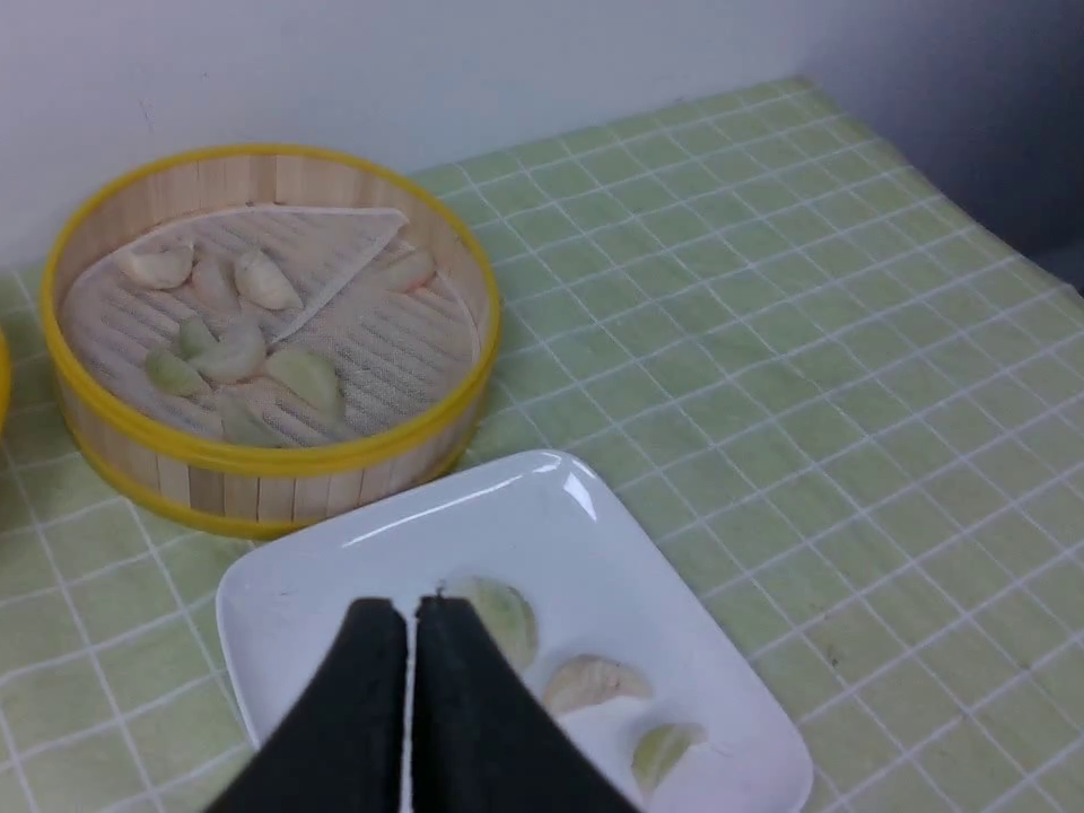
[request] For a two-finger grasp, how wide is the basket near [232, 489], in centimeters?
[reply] Just about 25.8 cm.
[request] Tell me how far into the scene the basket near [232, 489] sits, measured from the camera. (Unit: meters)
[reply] Roughly 0.521 m from the viewpoint.
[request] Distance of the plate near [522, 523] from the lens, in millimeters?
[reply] The camera is 570 mm from the plate near [522, 523].
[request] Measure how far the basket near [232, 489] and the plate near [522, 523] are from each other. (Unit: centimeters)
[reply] roughly 16.4 cm
